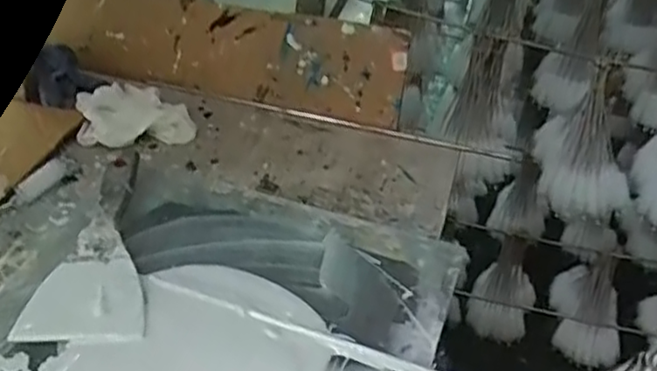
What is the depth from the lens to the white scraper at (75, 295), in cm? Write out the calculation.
Edge pixels: (8, 333), (144, 331)
True size across the view ≈ 10.6 cm
Size in the image = √((144 - 8)² + (333 - 331)²) = 136 px
Focal length ≈ 690 px
Distance = focal length × true size / size in the image = 690 × 10.6 / 136 = 53.8 cm
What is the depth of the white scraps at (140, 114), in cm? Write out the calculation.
Edge pixels: (77, 134), (196, 131)
True size across the view ≈ 12.9 cm
Size in the image = √((196 - 77)² + (134 - 131)²) = 119 px
Distance = focal length × true size / size in the image = 690 × 12.9 / 119 = 74.8 cm
